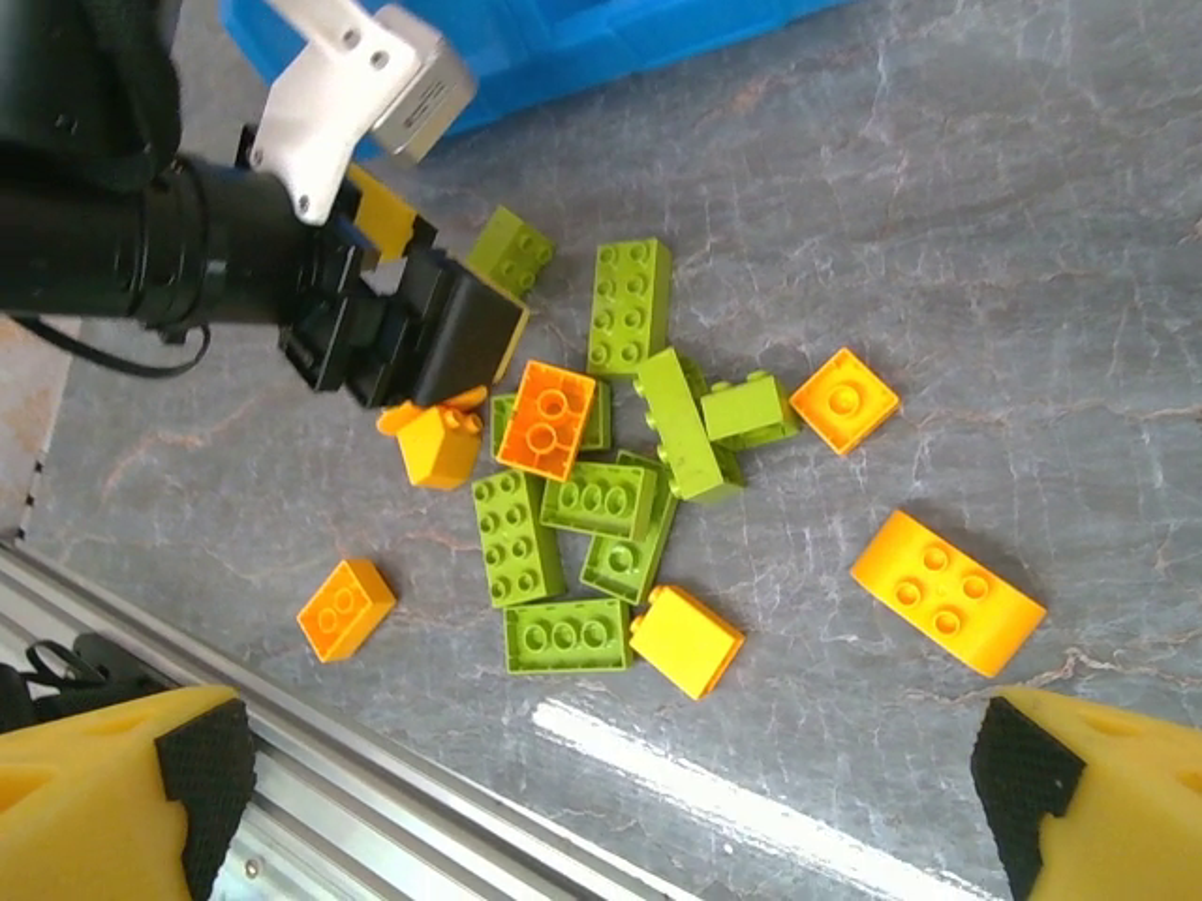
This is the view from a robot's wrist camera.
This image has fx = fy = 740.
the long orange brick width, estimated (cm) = 3
